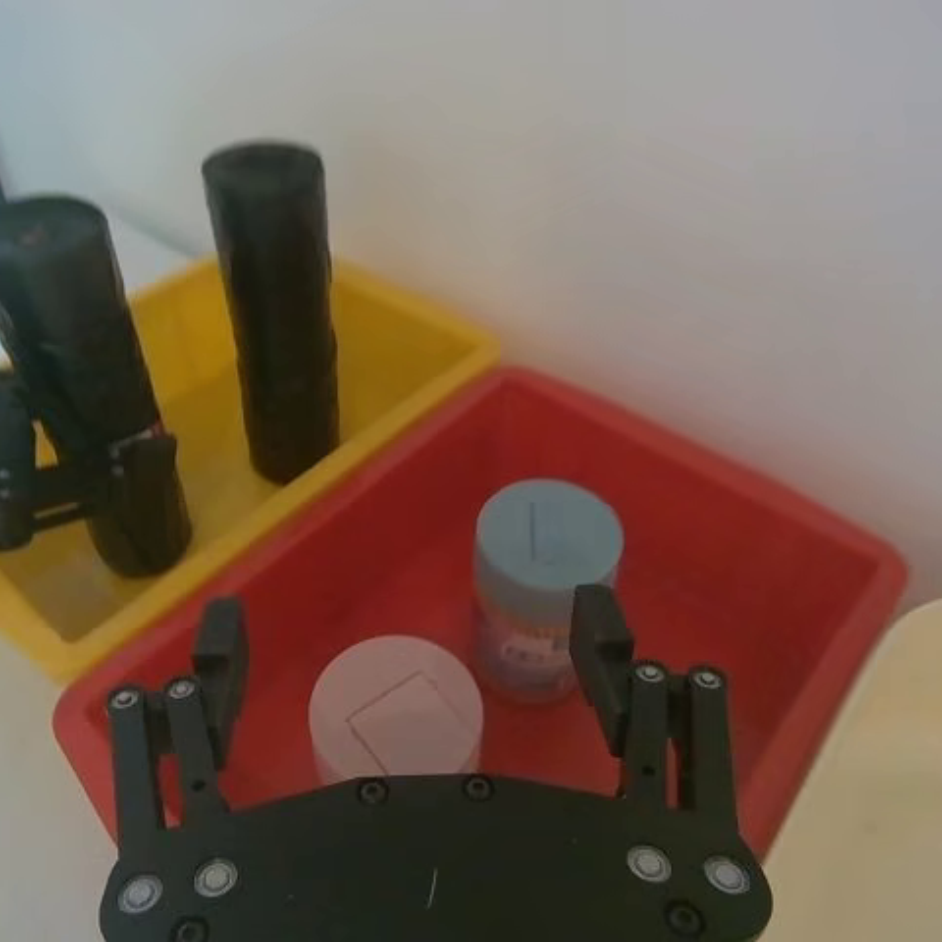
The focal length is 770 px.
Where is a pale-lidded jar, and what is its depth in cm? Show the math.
Pixel: (397, 725)
Edge pixels: (310, 712), (482, 700)
Apparent size = sqrt((482 - 310)**2 + (712 - 700)**2) = 172 px
Real size ~ 4.8 cm
Distance from the camera = focal length * real size / apparent size = 770 * 4.8 / 172 = 21.5 cm
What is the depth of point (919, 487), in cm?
27.7
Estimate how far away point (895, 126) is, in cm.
23.0
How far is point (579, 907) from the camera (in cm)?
9.8
